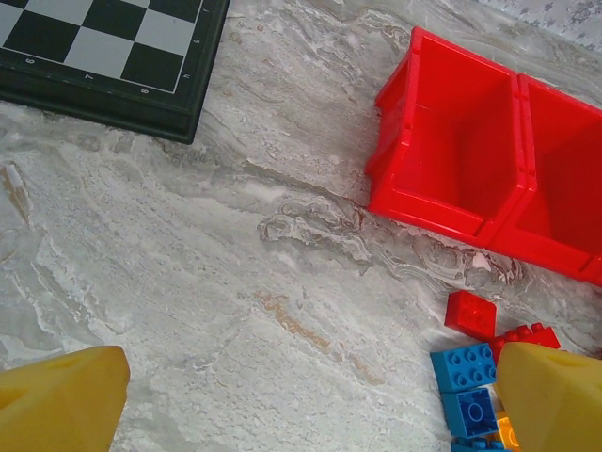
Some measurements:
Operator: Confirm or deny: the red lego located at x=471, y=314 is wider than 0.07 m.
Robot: no
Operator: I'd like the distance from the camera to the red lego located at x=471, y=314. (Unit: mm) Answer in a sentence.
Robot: From the lens, the red lego located at x=471, y=314 is about 324 mm away.
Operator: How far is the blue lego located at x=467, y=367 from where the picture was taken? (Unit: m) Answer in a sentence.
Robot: The blue lego located at x=467, y=367 is at a depth of 0.303 m.
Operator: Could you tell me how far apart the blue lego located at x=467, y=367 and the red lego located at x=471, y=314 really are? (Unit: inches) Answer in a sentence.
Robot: The red lego located at x=471, y=314 lies at a distance from the blue lego located at x=467, y=367 of about 1.8 in.
